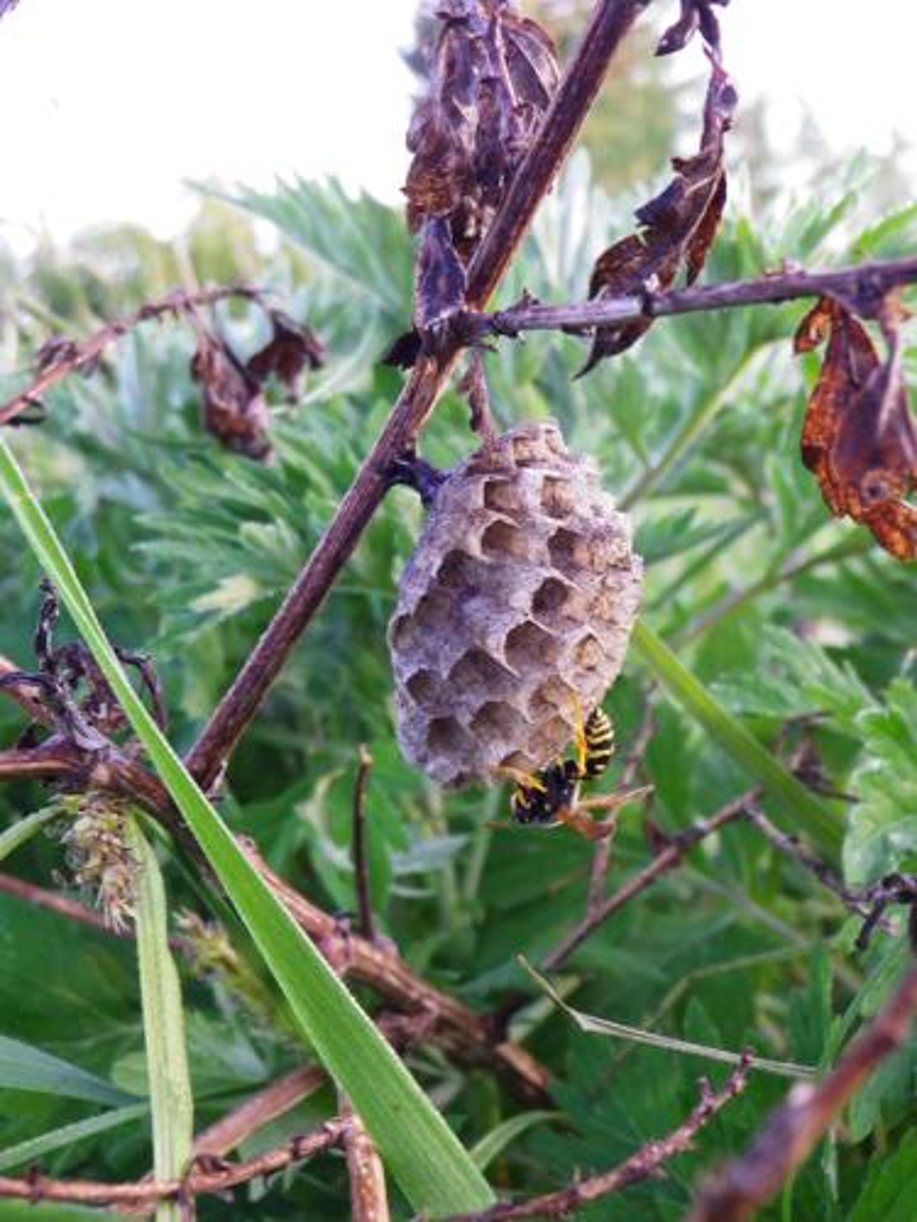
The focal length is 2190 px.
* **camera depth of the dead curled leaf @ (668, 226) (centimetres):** 20.8
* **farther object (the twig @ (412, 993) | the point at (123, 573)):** point at (123, 573)
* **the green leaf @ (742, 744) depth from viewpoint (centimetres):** 29.3
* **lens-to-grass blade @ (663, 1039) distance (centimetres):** 23.0
